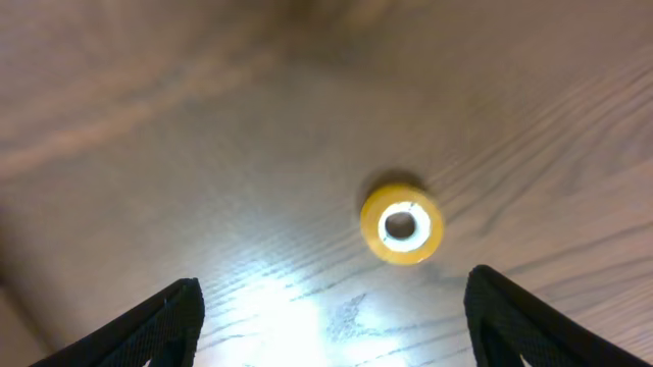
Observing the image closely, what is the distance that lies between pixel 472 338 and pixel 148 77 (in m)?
0.235

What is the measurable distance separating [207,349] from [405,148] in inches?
8.33

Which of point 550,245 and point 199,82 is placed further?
point 550,245

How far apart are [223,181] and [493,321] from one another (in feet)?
0.628

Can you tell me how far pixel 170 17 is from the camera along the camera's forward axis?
21.8 cm

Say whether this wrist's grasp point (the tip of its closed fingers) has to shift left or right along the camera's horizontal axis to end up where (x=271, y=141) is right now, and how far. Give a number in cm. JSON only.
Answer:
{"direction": "left", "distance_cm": 3.6}

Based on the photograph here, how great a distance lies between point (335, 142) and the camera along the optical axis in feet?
0.774

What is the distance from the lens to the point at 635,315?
10.66 inches

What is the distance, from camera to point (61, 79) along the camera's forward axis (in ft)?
0.714

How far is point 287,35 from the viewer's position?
0.224 metres

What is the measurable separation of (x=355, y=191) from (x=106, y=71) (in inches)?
7.39

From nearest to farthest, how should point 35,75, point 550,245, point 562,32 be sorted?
point 35,75 → point 562,32 → point 550,245

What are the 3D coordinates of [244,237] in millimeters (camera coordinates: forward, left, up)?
(240, 57, -40)

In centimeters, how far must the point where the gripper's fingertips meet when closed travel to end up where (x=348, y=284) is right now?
16.3

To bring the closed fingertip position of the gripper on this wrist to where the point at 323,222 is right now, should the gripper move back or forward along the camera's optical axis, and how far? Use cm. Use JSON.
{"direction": "forward", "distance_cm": 14.8}

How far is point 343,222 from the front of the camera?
244 millimetres

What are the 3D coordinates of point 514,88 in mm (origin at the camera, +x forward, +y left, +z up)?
(239, -139, 69)

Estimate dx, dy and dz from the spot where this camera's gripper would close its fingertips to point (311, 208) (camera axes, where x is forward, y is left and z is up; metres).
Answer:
(0.146, 0.008, 0.016)

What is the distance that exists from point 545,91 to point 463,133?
0.068 m

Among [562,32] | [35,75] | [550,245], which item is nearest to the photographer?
[35,75]

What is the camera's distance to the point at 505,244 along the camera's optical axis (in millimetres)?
255

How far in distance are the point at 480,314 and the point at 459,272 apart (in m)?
0.179

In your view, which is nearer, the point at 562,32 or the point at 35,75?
the point at 35,75

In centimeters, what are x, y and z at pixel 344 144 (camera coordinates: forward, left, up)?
(23.7, -1.5, 2.7)

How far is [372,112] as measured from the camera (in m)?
0.235

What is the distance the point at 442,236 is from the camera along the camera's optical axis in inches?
9.22
